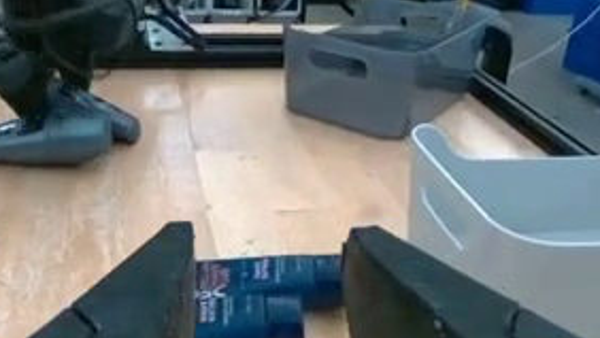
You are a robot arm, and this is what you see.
### If I'm looking through this camera, how far away is the surface at x=126, y=20, in mm?
In camera coordinates, the surface at x=126, y=20 has a depth of 493mm.

### How far into the scene is the surface at x=296, y=207, counting from the camera, in mm?
The camera sees the surface at x=296, y=207 at a depth of 494mm.

### Please tell me the depth of the surface at x=532, y=77 as seen from the camera. (in mm)
The distance between the lens and the surface at x=532, y=77 is 3539mm.

### Quick one: depth of the surface at x=567, y=171, in mm?
From the viewpoint of this photo, the surface at x=567, y=171 is 474mm away.

